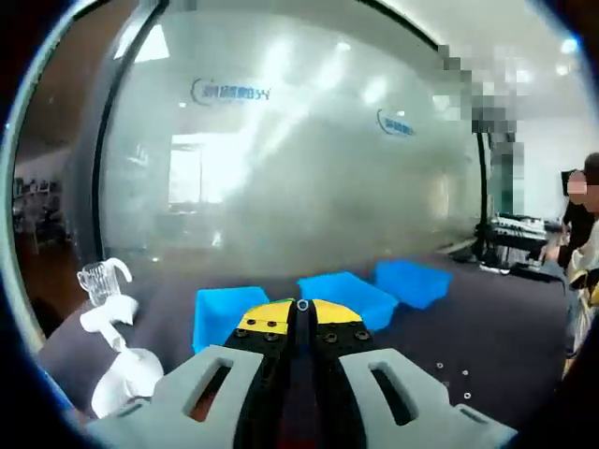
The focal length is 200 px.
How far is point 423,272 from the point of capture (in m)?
0.42

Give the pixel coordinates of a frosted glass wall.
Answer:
[299,159]

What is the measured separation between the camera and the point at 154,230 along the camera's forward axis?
0.42m

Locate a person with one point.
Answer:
[585, 224]

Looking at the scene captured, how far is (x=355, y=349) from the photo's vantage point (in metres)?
0.06

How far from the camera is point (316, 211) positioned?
59.0 centimetres

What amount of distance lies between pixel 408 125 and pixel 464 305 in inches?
29.12

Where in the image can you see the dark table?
(487, 327)

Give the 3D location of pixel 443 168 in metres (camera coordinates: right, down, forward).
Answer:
(0.734, -0.254, 0.852)

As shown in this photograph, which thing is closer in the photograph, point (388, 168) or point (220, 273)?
point (220, 273)

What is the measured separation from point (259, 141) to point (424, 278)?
0.56 metres

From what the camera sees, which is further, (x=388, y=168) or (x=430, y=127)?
(x=430, y=127)

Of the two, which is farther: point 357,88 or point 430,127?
point 430,127

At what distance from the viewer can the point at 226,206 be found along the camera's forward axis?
491mm

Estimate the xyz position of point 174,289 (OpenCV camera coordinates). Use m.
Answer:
(-0.314, 0.175, 0.380)

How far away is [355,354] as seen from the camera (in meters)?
0.06

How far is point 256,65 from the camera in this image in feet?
1.54

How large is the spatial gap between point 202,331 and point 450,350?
14.08 inches

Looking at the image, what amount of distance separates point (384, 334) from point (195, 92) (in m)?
0.71

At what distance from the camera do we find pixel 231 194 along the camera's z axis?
0.49 metres
